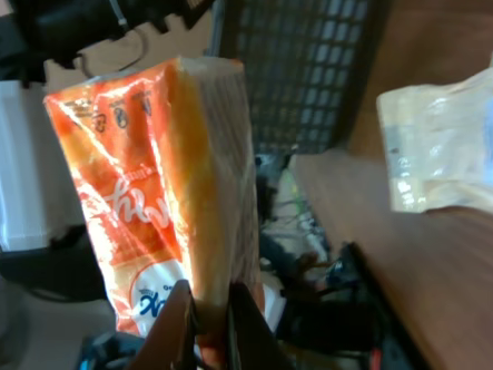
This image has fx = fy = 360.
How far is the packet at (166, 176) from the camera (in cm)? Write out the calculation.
Real size ≈ 6.4 cm
Endpoints: (141, 73), (207, 345)
Size in the image = √((207 - 141)² + (345 - 73)²) = 280 px
Distance = focal length · real size / size in the image = 360 · 6.4 / 280 = 8.2 cm
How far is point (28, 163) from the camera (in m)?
0.38
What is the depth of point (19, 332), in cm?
389.8
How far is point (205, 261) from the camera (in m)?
0.08
